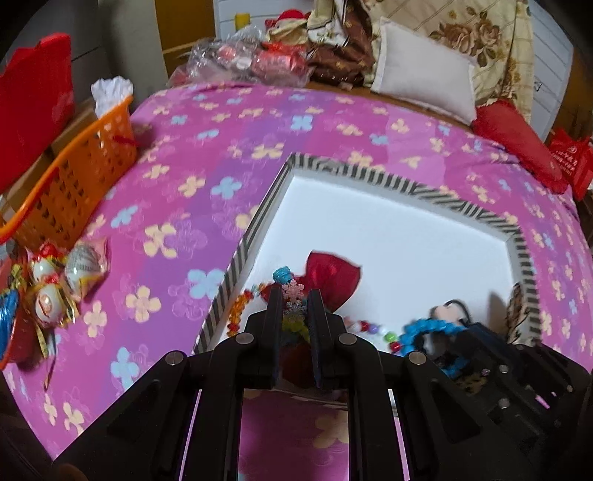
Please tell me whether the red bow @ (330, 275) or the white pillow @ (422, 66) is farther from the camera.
white pillow
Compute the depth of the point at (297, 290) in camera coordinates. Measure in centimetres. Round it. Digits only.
14
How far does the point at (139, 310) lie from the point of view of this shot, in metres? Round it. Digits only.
0.18
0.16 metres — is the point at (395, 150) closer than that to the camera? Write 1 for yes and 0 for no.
0
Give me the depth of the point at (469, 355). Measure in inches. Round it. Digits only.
4
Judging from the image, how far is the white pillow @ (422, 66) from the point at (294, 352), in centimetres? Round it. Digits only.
89
